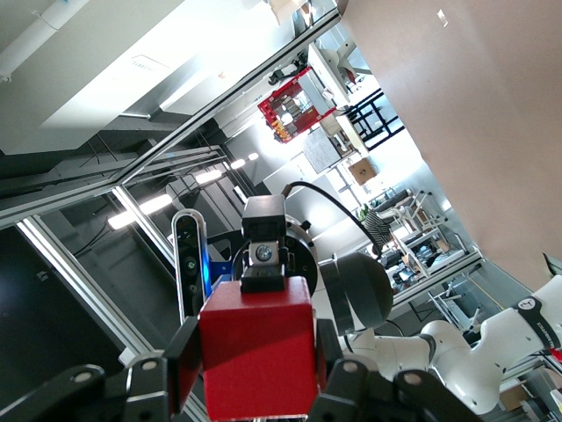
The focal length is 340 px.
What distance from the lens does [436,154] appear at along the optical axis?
1201 mm

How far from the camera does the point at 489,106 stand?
0.694m

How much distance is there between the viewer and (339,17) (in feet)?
4.181

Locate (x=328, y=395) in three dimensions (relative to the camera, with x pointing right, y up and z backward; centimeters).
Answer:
(1.3, -5.1, -9.5)

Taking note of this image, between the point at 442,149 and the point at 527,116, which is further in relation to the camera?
the point at 442,149

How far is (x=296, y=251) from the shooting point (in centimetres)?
28.0

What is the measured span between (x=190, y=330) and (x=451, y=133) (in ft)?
3.305

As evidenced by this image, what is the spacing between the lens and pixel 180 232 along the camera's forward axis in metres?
0.297

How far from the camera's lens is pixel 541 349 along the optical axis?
0.813 m

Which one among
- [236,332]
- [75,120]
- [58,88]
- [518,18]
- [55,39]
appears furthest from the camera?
[75,120]

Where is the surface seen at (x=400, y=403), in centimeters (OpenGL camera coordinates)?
(3.5, -5.8, -10.2)

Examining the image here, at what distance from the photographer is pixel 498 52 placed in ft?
1.867

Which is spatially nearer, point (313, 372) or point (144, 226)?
point (313, 372)

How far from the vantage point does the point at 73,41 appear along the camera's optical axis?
243.8 cm

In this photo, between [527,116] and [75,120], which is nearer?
[527,116]

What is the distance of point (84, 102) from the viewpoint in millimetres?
2808

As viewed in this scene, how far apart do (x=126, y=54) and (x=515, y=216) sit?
2731 millimetres

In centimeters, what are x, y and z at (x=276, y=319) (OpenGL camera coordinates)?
(-0.3, -4.5, -14.4)

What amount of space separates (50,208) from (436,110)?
4.065 ft

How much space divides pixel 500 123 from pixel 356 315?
0.566 m

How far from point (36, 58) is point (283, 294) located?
3164 mm

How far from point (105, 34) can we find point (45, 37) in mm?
401

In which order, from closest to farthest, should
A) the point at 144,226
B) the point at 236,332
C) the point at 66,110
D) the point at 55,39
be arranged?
1. the point at 236,332
2. the point at 144,226
3. the point at 55,39
4. the point at 66,110
